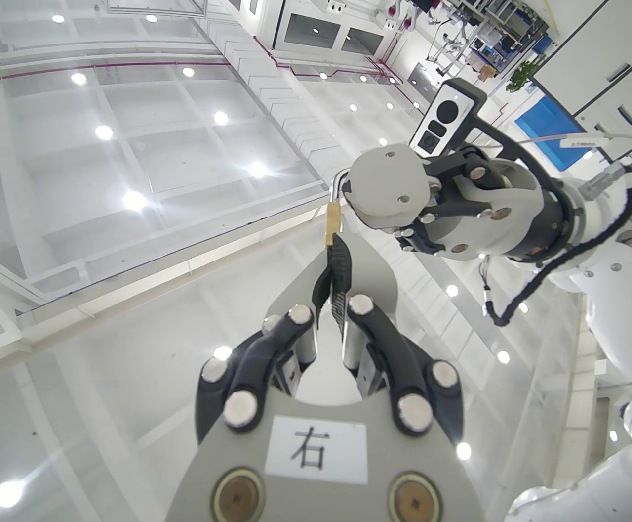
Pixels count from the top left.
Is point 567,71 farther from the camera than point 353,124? no
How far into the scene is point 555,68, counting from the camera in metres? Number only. 1.11
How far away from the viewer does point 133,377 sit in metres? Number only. 1.86
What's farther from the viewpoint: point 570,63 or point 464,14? point 464,14
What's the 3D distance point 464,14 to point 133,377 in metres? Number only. 6.93
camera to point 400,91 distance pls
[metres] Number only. 6.18
